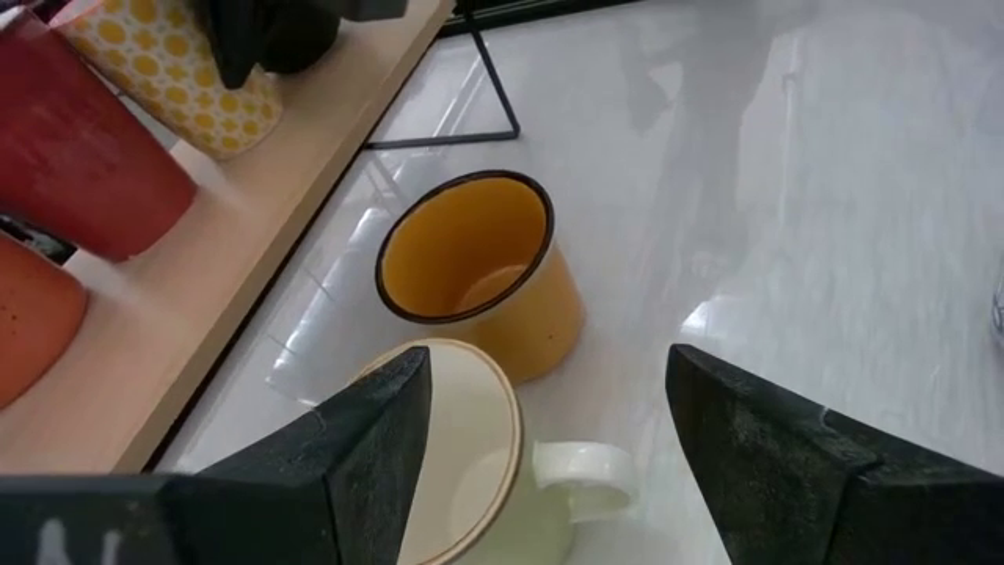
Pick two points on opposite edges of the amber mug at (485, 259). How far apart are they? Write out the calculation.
Actual size ≈ 13.5 cm
Endpoints: (405, 213), (584, 316)
Apparent size = √((584 - 405)² + (316 - 213)²) = 207 px
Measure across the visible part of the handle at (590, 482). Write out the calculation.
Actual size ≈ 3.8 cm
Endpoints: (537, 482), (637, 482)
Apparent size = 637 - 537 = 100 px
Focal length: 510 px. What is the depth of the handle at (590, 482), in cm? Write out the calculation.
Distance = focal length · actual size / apparent size = 510 · 3.8 / 100 = 19.4 cm
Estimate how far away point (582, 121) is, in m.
0.482
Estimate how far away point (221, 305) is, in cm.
25.6
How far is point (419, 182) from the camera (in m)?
0.521
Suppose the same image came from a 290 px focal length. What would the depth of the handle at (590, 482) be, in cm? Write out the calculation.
Distance = focal length · actual size / apparent size = 290 · 3.8 / 100 = 11.0 cm
